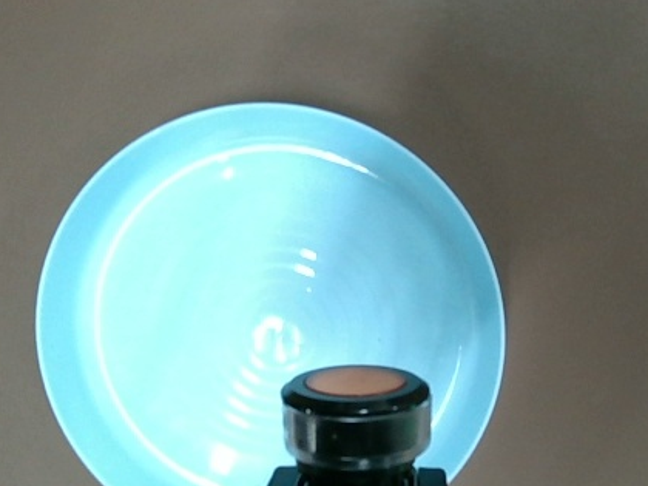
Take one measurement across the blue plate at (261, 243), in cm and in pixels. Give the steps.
True span ~ 18.2 cm
Opposite edges: (40, 359), (487, 257)
Span in the image = sqrt((487 - 40)**2 + (359 - 257)**2) = 458 px
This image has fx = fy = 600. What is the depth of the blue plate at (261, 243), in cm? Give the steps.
Depth = focal length * true span / span in the image = 600 * 18.2 / 458 = 23.8 cm
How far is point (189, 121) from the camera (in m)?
0.22
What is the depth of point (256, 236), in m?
0.24
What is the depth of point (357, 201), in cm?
23.9
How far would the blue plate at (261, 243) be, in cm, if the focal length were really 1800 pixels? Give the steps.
Depth = focal length * true span / span in the image = 1800 * 18.2 / 458 = 71.5 cm
